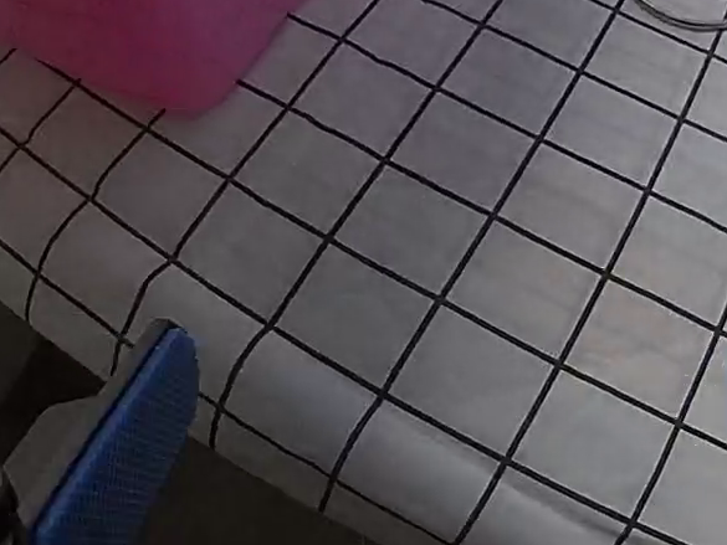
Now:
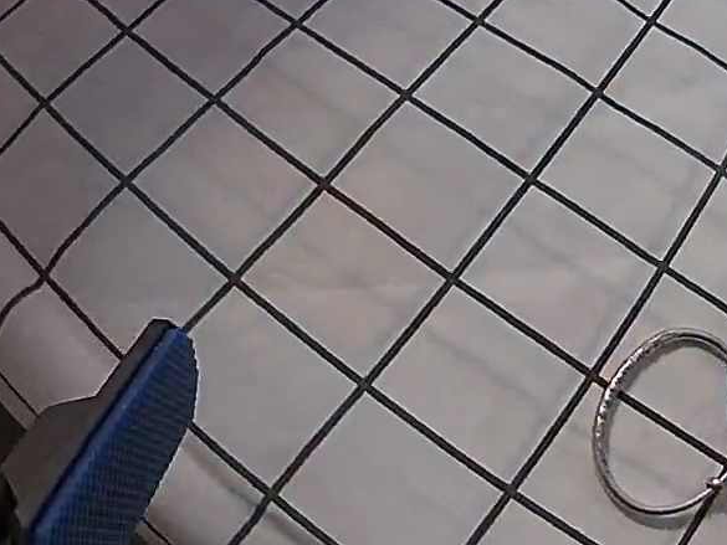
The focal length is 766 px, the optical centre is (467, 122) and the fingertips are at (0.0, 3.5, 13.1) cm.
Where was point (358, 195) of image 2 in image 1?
[635, 279]
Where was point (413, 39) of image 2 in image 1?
[637, 141]
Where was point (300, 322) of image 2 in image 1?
[618, 386]
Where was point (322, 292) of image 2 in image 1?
[629, 360]
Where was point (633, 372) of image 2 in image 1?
out of view
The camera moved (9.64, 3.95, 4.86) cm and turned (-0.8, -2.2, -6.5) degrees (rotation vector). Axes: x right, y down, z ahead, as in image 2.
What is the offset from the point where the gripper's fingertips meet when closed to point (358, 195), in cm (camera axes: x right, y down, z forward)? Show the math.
In image 1: (635, 279)
Lens distortion: small
With the camera's turn undone = (635, 279) rotated by (0.8, 2.2, 6.5) degrees = (647, 289)
Parallax in x = 647 - 358 = 289 px
Pixels from centre = 647 - 467 = 180 px
Depth = (focal length × move right - pixels from centre × move ahead) / parallax = (766 × 9.64 - 180 × 4.86) / 289 = (7384.24 - 874.8) / 289 = 6509.44 / 289 = 22.5 cm
Right of the camera = (x - centre x) × depth / focal length = (358 - 467) × 22.5 / 766 = -3.2 cm
Down from the camera = (y - centre y) × depth / focal length = (195 - 122) × 22.5 / 766 = 2.1 cm
Offset = (right, down, depth) - fingertips = (-3.2, 2.1, 22.5) - (0.0, 3.5, 13.1) = (-3.2, -1.4, 9.4) cm
Between the fingers? no
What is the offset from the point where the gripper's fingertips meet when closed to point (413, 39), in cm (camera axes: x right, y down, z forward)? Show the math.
In image 1: (637, 141)
Lens distortion: small
With the camera's turn undone = (637, 141) rotated by (0.8, 2.2, 6.5) degrees = (665, 151)
Parallax in x = 665 - 413 = 252 px
Pixels from centre = 665 - 467 = 198 px
Depth = (focal length × move right - pixels from centre × move ahead) / parallax = (766 × 9.64 - 198 × 4.86) / 252 = (7384.24 - 962.28) / 252 = 6421.96 / 252 = 25.5 cm
Right of the camera = (x - centre x) × depth / focal length = (413 - 467) × 25.5 / 766 = -1.8 cm
Down from the camera = (y - centre y) × depth / focal length = (39 - 122) × 25.5 / 766 = -2.8 cm
Offset = (right, down, depth) - fingertips = (-1.8, -2.8, 25.5) - (0.0, 3.5, 13.1) = (-1.8, -6.3, 12.4) cm
Between the fingers? no
